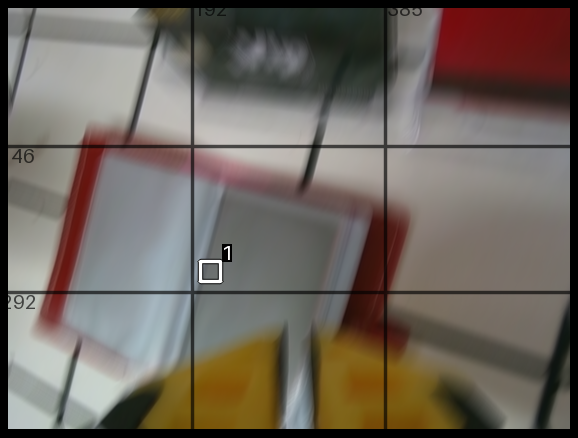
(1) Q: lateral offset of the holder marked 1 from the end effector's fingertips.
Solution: 3.5 centimeters left
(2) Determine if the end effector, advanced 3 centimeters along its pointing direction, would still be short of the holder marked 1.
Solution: yes
